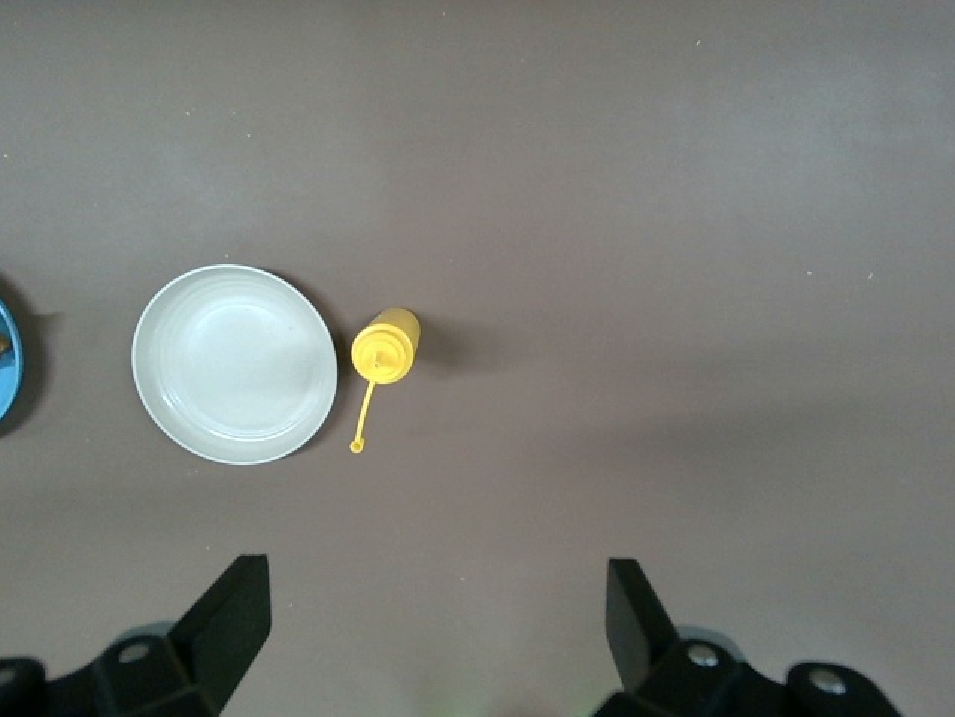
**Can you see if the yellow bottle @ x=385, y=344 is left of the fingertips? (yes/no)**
Yes

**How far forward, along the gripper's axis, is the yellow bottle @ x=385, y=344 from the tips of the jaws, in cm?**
27.5 cm

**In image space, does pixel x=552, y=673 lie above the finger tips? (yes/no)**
No

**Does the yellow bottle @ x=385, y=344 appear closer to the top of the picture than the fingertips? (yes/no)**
Yes

